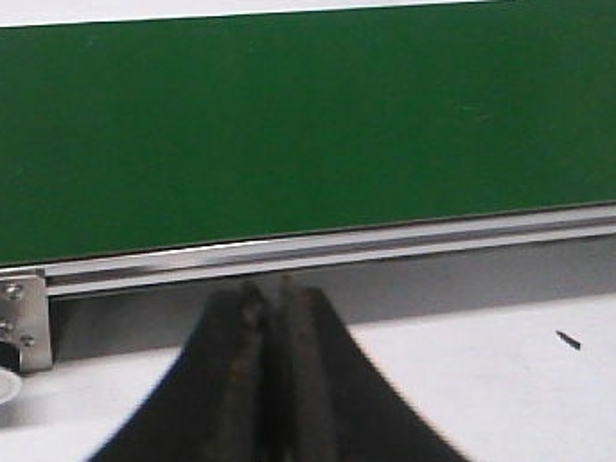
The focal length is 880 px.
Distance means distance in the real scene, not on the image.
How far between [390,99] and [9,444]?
22.9 cm

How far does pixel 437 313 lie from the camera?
1.429ft

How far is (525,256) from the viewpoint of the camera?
1.524 ft

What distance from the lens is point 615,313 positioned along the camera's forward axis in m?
0.448

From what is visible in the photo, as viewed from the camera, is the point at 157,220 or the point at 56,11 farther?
the point at 56,11

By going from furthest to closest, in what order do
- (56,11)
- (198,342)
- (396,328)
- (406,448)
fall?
(56,11) → (396,328) → (198,342) → (406,448)

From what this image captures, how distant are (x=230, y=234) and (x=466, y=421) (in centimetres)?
13.4

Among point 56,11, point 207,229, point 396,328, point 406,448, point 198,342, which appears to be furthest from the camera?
point 56,11

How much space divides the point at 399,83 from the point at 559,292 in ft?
0.430

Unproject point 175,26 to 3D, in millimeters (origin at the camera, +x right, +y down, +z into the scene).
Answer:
(-68, -105, 442)

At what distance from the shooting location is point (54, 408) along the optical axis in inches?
14.87

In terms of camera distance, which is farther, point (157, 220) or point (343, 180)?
point (343, 180)

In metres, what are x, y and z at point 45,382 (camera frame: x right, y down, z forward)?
(-0.113, 0.065, 0.385)

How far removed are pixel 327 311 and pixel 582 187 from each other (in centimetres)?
31.5

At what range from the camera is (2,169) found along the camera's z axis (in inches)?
14.52

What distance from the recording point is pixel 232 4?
572 mm

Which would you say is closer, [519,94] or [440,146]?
[440,146]

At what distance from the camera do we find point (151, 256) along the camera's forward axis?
353 millimetres

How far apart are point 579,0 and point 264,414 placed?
1.456ft

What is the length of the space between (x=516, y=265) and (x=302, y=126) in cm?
13.7

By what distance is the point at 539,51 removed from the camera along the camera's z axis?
0.462 meters

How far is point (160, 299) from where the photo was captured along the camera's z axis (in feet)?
1.382

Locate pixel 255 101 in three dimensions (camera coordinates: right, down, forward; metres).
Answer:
(-0.025, -0.061, 0.414)
